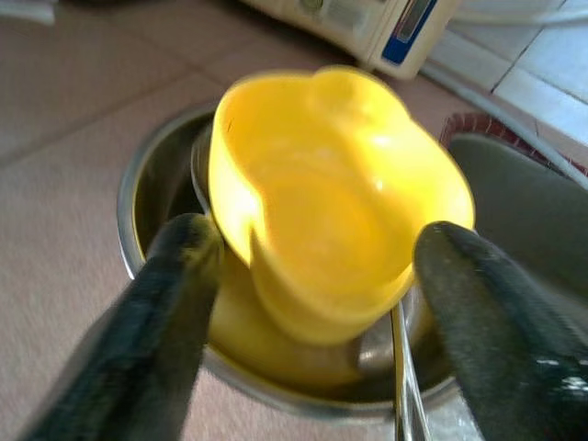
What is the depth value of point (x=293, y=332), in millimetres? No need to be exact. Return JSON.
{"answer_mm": 134}

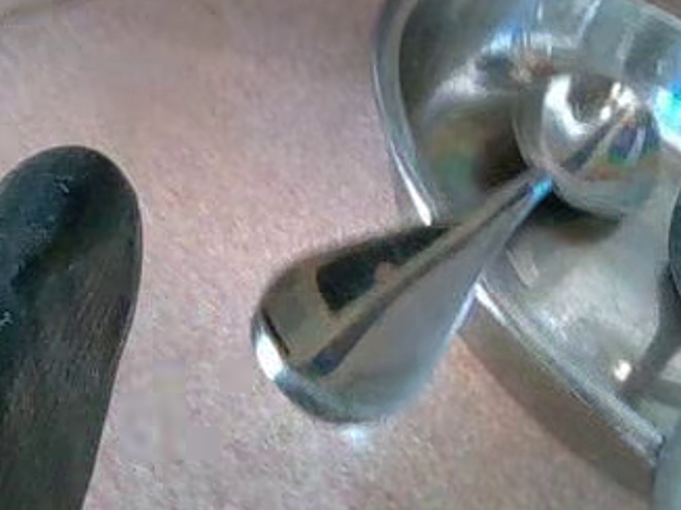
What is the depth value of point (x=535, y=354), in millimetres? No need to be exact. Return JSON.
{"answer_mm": 137}

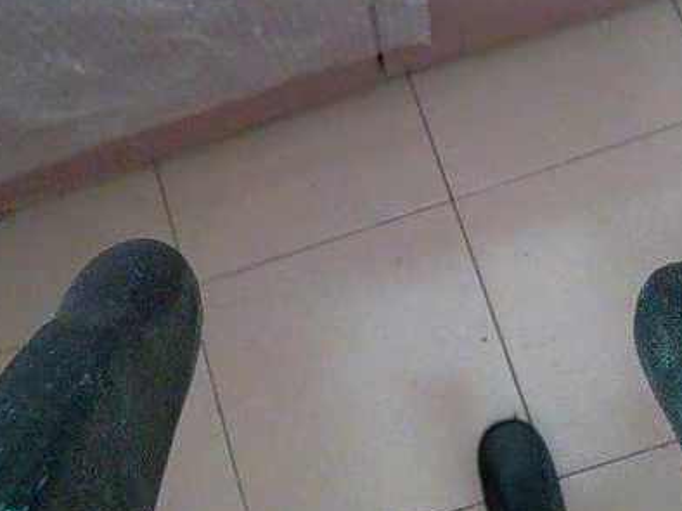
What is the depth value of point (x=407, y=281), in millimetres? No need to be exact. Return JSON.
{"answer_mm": 713}

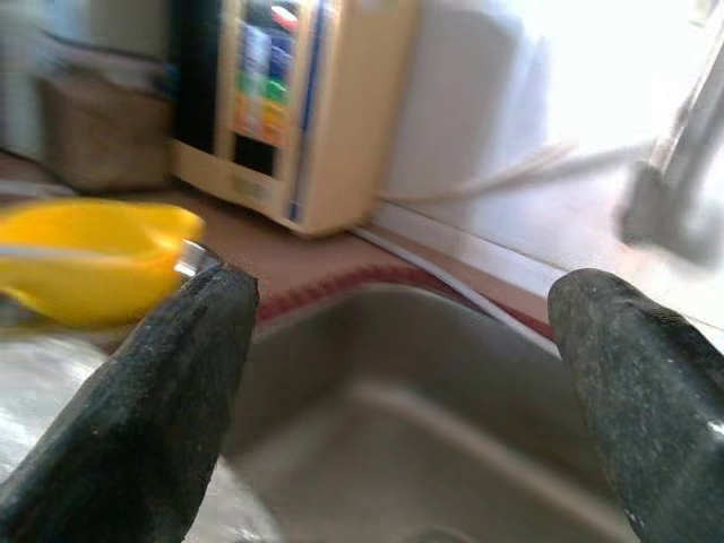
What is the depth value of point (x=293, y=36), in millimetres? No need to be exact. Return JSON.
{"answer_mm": 409}

